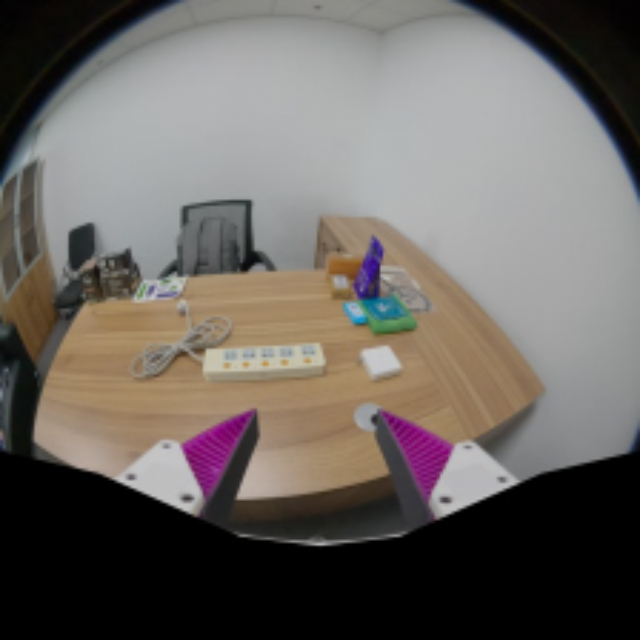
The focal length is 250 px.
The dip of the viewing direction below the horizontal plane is 39 deg.
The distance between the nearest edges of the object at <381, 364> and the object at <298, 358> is 9.4 cm.
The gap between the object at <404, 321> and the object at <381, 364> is 7.3 cm.
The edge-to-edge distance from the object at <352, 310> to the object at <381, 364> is 11.2 cm.
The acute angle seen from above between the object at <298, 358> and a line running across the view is 11 deg.
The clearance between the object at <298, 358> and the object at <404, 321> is 17.8 cm.
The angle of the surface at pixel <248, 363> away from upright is 89 deg.
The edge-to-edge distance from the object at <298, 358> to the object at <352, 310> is 16.3 cm.
